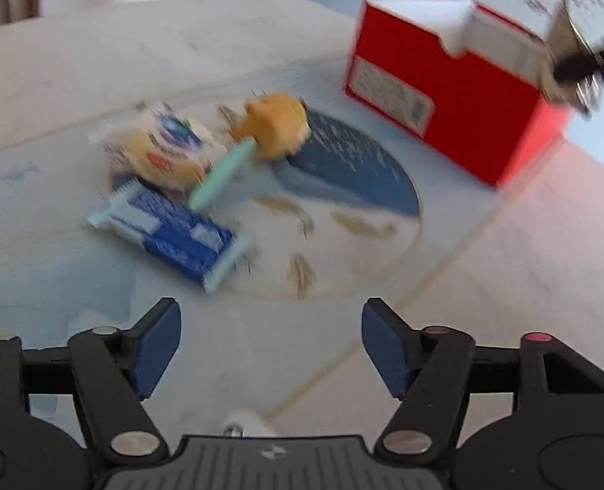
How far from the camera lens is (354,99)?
48.4 centimetres

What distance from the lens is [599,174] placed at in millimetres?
501

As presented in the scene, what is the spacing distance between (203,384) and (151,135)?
16.5 centimetres

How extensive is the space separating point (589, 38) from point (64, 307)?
210.4cm

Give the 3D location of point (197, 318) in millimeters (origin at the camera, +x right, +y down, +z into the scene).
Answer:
(-57, 41, 250)

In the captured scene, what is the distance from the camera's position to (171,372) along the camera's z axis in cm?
22.4

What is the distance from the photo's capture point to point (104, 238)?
27.5 centimetres

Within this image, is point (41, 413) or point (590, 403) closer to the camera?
point (590, 403)

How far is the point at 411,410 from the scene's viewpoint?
0.073 meters

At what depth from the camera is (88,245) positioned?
0.268m

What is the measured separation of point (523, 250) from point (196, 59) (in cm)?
39.3

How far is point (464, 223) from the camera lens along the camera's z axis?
363 millimetres

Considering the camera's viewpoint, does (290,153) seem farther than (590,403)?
Yes

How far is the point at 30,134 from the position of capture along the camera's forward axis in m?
0.332

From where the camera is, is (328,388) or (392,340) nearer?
(392,340)

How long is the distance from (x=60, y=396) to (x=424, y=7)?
21.59 inches

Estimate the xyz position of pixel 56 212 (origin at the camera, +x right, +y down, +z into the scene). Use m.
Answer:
(-0.165, -0.019, 0.281)

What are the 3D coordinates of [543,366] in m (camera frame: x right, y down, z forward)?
(0.048, 0.025, 0.082)

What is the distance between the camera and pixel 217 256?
271mm

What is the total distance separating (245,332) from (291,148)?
164mm

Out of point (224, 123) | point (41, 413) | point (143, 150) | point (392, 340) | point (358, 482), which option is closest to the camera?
point (358, 482)

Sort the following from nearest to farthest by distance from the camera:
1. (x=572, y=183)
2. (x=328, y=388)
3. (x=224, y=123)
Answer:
(x=328, y=388)
(x=224, y=123)
(x=572, y=183)

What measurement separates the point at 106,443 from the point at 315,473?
31 millimetres
